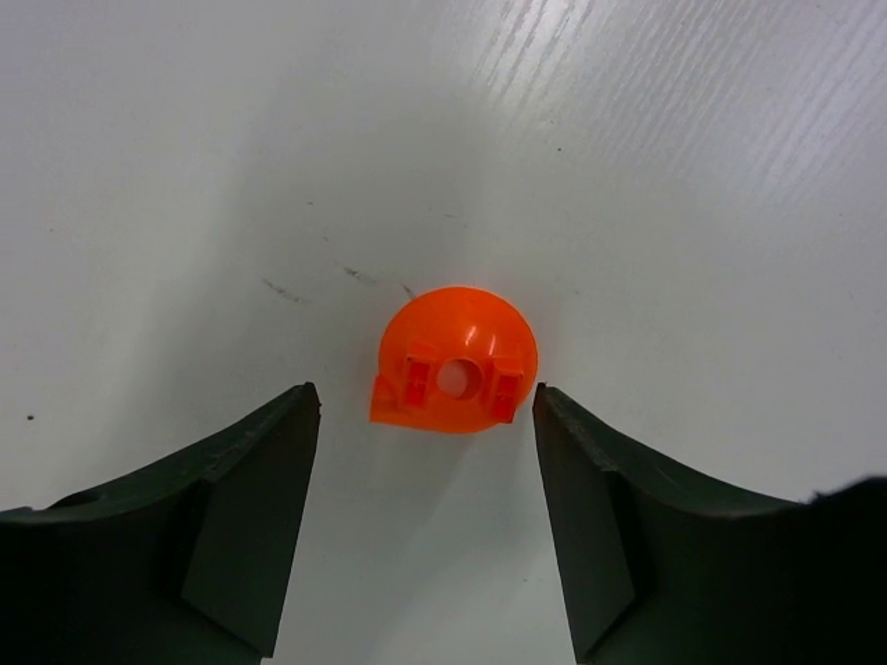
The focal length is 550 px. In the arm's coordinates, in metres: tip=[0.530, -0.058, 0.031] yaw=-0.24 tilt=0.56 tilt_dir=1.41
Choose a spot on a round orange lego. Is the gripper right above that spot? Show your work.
Round orange lego: at (458, 352)
Spot straight below the gripper: (424, 398)
Offset right in the image ≈ 0.009 m
Offset up in the image ≈ 0.013 m
Image right, in the arm's axes = (cos(yaw), sin(yaw)) = (cos(-0.24), sin(-0.24)) = (0.971, -0.238)
Image up, in the arm's axes = (-sin(yaw), cos(yaw)) = (0.238, 0.971)
Move = offset right × image right + offset up × image up = 0.009 × (0.971, -0.238) + 0.013 × (0.238, 0.971) = (0.012, 0.010) m
New position = tip + move = (0.530, -0.058) + (0.012, 0.010) = (0.542, -0.048) m
Distance to move = √(0.012² + 0.010²) = 0.016 m
Lined up (within 0.02 m)? 0.016 < 0.02, so yes
